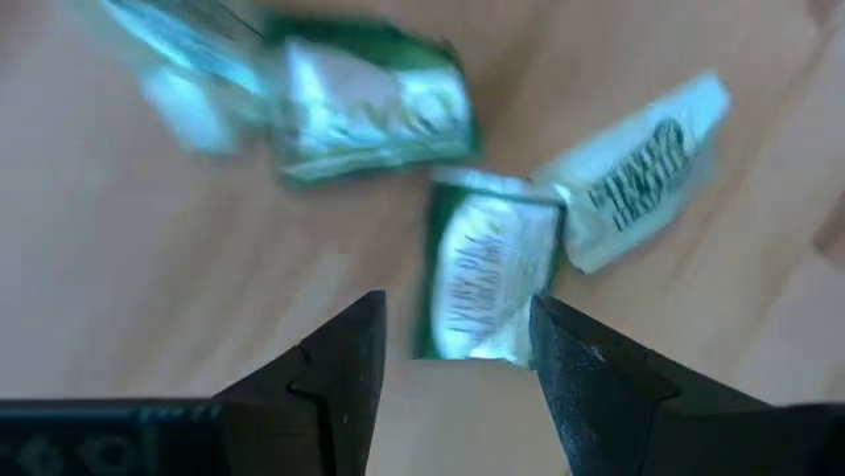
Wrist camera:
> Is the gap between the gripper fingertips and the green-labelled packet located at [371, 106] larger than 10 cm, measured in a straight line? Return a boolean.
false
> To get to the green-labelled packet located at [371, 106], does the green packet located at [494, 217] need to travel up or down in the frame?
up
